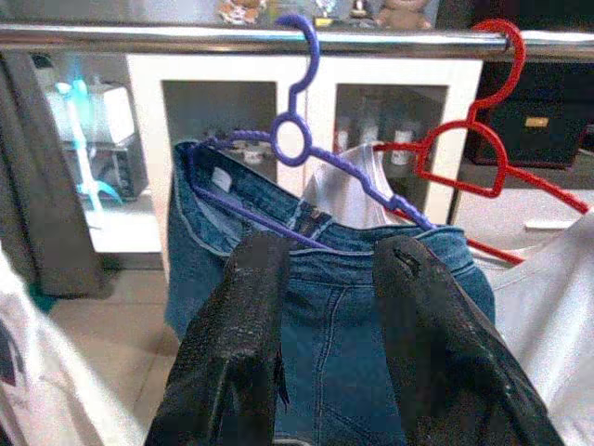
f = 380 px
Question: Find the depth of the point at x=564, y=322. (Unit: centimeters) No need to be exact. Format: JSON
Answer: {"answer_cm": 30}

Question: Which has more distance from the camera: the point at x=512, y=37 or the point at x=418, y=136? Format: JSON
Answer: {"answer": "point at x=418, y=136"}

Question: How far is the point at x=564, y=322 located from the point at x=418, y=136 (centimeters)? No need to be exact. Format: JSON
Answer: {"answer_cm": 65}

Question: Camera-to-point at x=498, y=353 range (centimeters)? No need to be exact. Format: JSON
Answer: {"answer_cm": 6}

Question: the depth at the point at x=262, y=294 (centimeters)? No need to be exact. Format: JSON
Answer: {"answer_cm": 7}

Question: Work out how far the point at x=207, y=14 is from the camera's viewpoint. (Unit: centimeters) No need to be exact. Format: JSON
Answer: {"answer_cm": 99}

